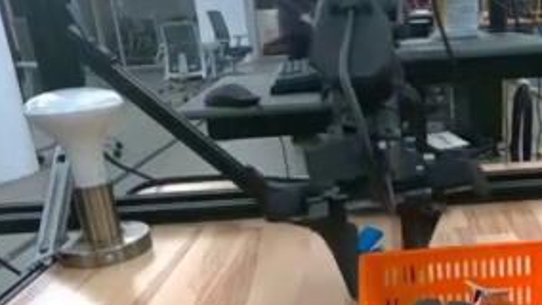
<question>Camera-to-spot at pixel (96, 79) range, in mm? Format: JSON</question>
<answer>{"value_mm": 783}</answer>
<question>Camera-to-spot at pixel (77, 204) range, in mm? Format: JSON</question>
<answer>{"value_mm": 700}</answer>
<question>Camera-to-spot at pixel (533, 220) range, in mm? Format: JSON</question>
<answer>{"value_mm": 648}</answer>
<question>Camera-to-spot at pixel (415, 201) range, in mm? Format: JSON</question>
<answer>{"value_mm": 475}</answer>
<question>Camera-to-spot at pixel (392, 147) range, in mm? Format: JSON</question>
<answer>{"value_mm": 478}</answer>
